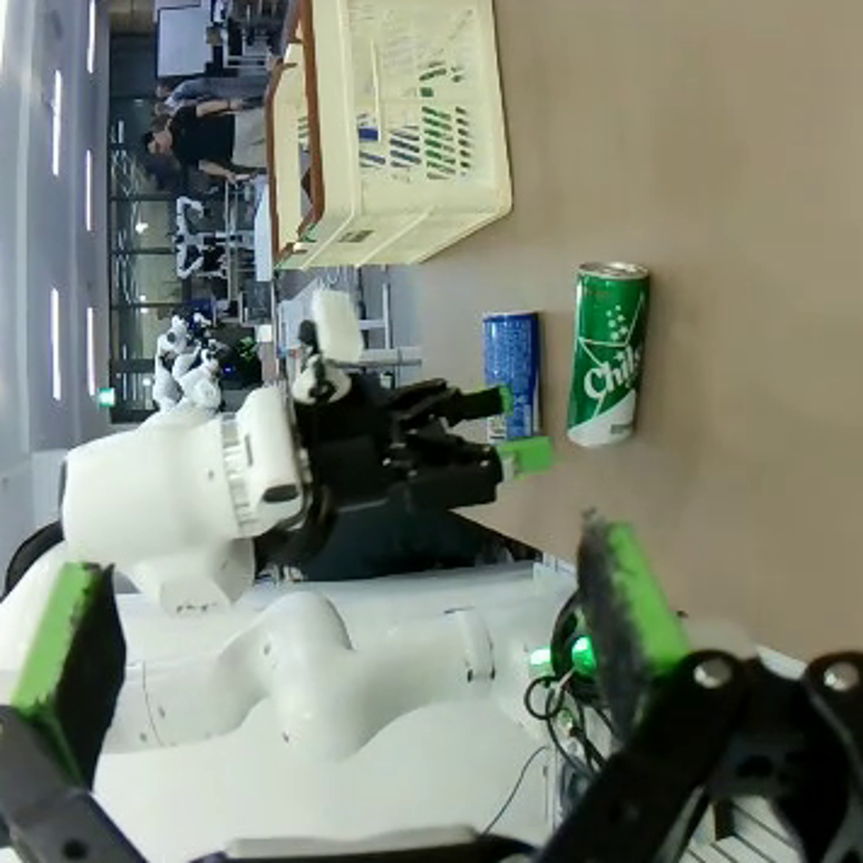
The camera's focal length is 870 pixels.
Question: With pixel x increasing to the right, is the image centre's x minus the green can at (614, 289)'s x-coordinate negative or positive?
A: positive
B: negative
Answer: B

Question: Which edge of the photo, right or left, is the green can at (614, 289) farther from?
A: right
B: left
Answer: B

